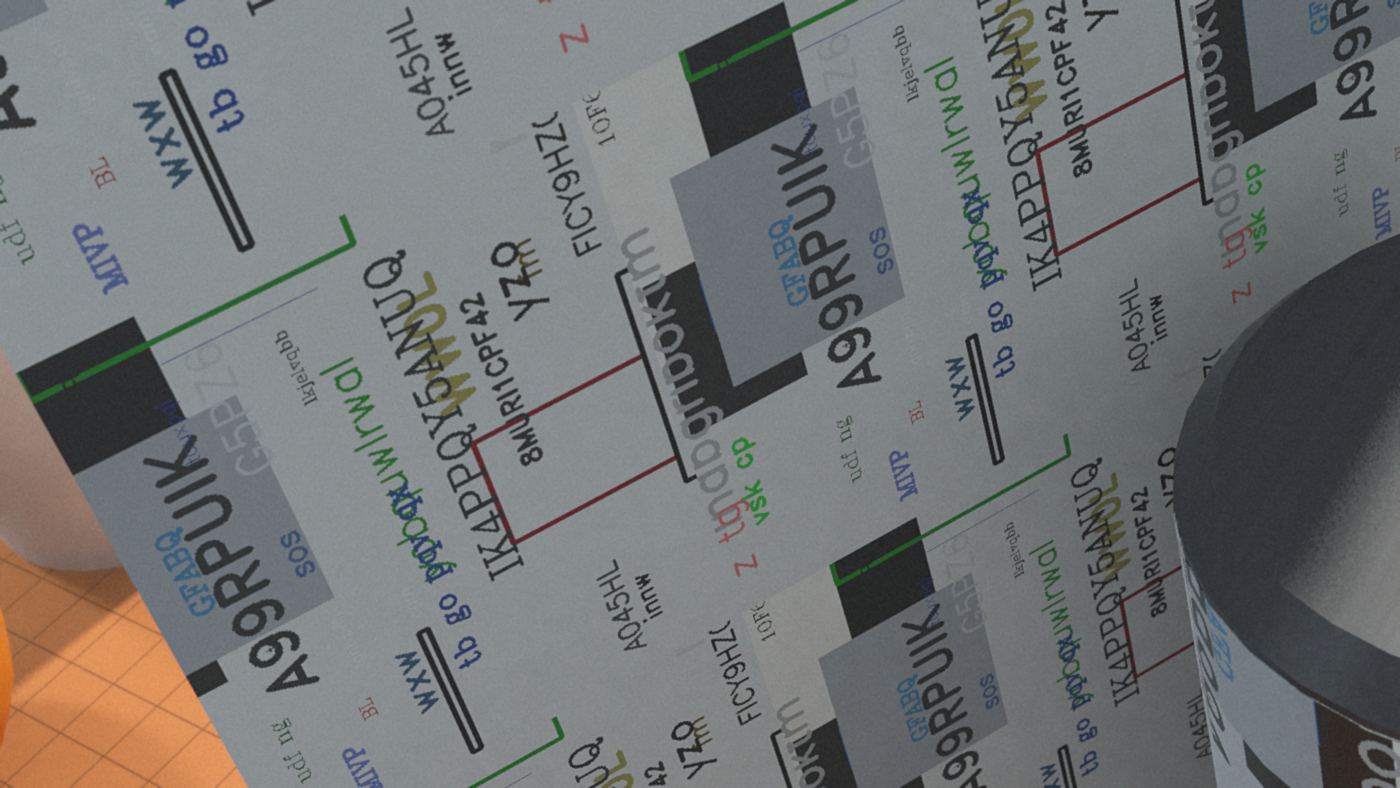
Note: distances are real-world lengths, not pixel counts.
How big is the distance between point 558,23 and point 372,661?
2.49 inches

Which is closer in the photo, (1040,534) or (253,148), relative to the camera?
(253,148)

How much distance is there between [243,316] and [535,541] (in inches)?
1.55

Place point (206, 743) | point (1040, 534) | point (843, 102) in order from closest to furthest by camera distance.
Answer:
point (843, 102)
point (1040, 534)
point (206, 743)

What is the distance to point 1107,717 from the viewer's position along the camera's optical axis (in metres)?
0.259

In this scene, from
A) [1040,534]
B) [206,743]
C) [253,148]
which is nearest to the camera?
[253,148]

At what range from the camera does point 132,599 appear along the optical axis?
40.4cm

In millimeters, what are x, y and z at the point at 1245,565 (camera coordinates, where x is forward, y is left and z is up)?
(188, -47, -15)

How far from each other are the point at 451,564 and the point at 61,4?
0.215 ft

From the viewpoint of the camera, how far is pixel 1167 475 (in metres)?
0.244

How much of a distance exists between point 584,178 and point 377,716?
0.185 feet

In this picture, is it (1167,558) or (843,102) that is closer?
(843,102)

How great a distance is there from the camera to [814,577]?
0.227 m

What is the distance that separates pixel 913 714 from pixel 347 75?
104 millimetres

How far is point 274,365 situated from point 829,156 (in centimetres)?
5.4

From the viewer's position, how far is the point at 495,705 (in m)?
0.216

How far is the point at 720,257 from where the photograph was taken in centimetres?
20.3

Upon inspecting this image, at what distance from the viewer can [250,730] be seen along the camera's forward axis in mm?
204

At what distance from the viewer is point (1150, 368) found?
235 millimetres

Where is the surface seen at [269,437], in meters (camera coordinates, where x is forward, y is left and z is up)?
(0.190, 0.037, -0.004)

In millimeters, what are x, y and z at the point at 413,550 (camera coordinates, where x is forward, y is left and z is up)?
(203, 26, -14)

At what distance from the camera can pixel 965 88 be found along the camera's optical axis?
0.677 feet
